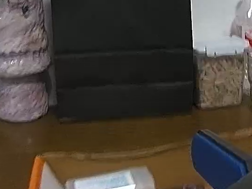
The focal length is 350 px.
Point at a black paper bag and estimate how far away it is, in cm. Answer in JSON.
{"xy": [121, 29], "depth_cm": 62.6}
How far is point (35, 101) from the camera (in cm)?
66.9
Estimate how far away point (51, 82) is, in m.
0.72
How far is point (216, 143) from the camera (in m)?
0.12
